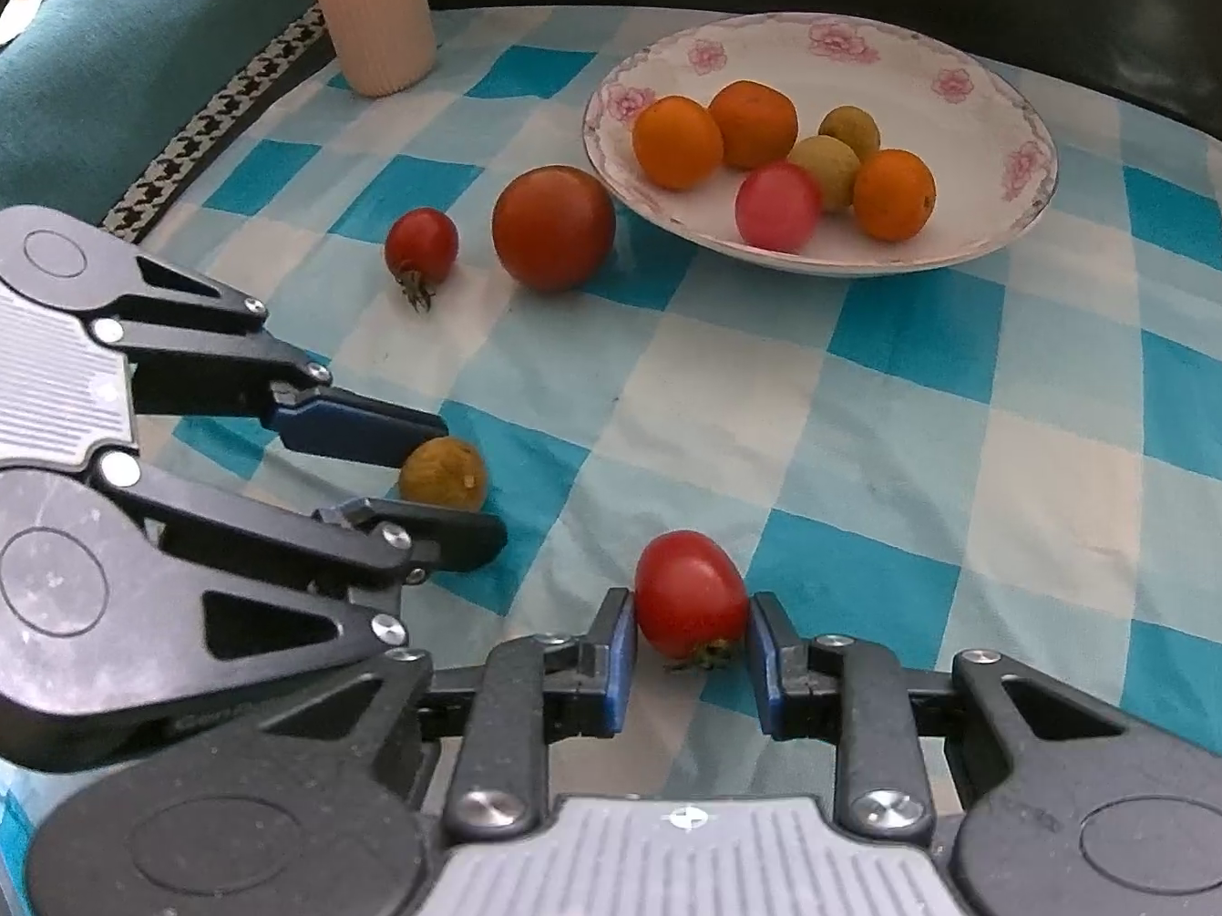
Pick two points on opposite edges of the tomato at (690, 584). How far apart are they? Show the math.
Real size ≈ 2.9 cm
Opposite edges: (688, 529), (693, 663)
Apparent size = √((693 - 688)² + (663 - 529)²) = 134 px
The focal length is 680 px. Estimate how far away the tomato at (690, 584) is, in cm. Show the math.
Depth = focal length · real size / apparent size = 680 · 2.9 / 134 = 14.7 cm
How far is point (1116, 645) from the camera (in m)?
0.16
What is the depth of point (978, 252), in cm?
18.8
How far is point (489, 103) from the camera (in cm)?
30.6
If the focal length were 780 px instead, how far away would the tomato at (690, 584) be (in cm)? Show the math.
Depth = focal length · real size / apparent size = 780 · 2.9 / 134 = 16.9 cm
